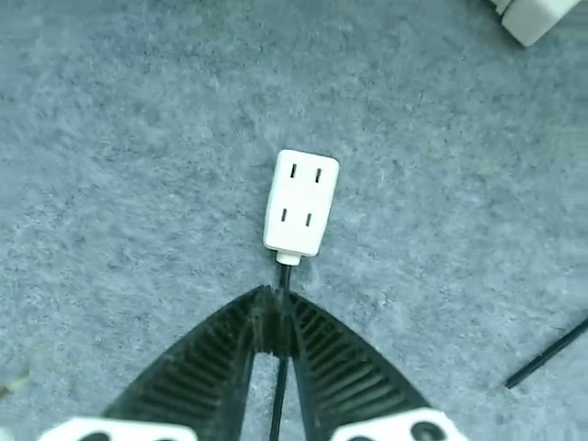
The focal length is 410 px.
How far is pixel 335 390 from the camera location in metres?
0.087

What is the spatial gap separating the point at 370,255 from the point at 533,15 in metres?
0.134

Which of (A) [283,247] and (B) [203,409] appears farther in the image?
(A) [283,247]

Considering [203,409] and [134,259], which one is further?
[134,259]

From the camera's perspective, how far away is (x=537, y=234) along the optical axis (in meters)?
0.211

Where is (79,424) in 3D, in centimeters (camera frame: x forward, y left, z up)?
(7.3, 4.0, -3.6)

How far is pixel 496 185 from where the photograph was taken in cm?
21.1

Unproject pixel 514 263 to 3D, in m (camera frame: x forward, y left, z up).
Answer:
(0.212, -0.106, -0.022)

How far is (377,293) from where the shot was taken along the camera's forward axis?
216 mm

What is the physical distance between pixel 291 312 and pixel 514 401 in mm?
167

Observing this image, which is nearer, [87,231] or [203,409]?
[203,409]

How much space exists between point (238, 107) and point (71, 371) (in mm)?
170

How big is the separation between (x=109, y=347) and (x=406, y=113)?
0.201m

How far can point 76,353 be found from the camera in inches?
8.89

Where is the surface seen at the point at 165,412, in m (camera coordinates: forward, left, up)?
(0.079, 0.026, -0.036)

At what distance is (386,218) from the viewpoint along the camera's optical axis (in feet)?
0.704

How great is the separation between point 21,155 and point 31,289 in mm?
72

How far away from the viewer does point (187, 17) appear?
21.6cm

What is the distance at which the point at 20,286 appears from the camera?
22.5cm

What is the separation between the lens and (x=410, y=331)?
21.6 centimetres

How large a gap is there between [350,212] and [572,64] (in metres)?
0.134
